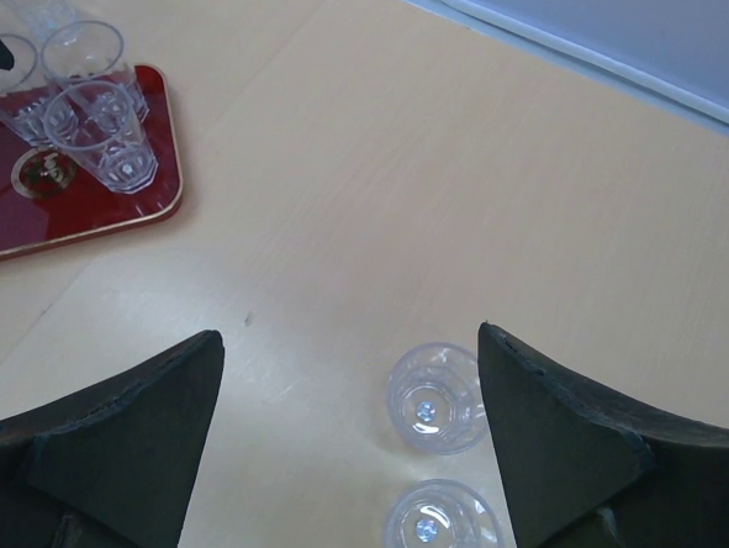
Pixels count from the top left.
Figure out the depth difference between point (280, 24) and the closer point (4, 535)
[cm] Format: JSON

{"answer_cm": 42.9}

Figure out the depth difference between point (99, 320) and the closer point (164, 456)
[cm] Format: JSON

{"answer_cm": 26.3}

